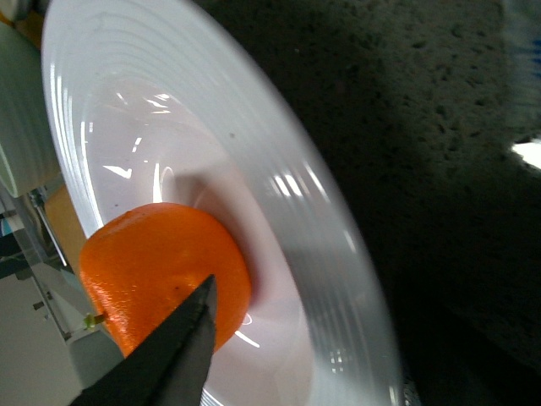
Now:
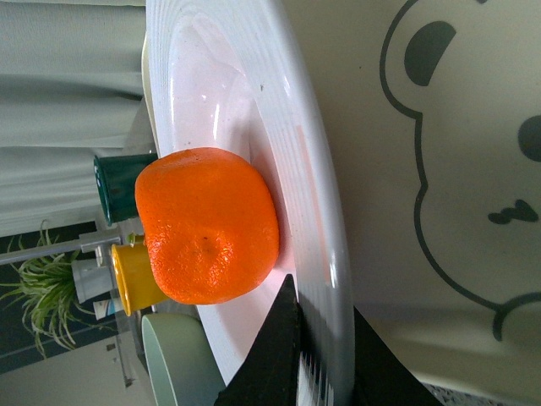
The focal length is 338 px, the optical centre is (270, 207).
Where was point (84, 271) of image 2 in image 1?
out of view
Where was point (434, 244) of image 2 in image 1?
out of view
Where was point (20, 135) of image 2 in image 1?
out of view
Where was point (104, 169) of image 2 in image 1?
out of view
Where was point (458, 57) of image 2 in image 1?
out of view
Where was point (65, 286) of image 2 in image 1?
out of view
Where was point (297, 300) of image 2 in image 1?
on the gripper
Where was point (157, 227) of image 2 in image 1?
moved
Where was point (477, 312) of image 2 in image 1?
out of view
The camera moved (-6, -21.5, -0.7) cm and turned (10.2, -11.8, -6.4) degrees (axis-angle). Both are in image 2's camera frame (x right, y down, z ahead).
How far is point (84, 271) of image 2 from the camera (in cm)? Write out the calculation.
In image 1: out of view, so can't triangulate
Depth by eye ≈ 141.3 cm
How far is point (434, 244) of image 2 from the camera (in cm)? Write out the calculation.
In image 1: out of view, so can't triangulate
Depth by eye ≈ 10.1 cm
